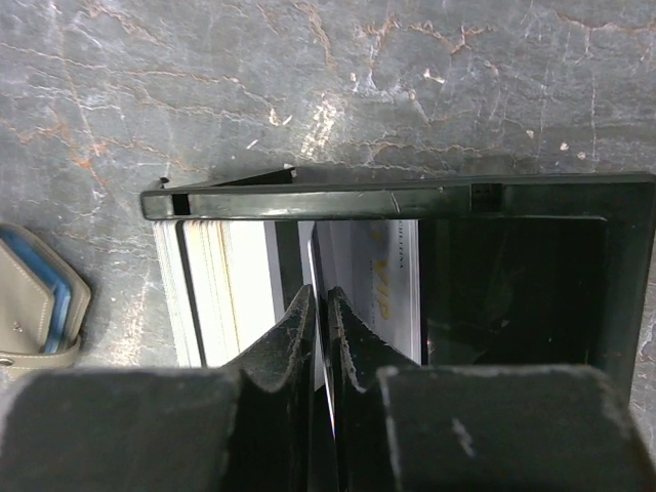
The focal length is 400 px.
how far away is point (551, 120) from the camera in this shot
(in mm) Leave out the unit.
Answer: 154
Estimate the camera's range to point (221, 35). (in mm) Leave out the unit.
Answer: 188
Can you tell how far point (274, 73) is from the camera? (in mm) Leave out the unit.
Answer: 185
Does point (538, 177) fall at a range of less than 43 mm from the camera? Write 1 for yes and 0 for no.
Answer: 0
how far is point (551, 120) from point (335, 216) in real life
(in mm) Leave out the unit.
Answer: 101
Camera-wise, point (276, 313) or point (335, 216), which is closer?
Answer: point (335, 216)
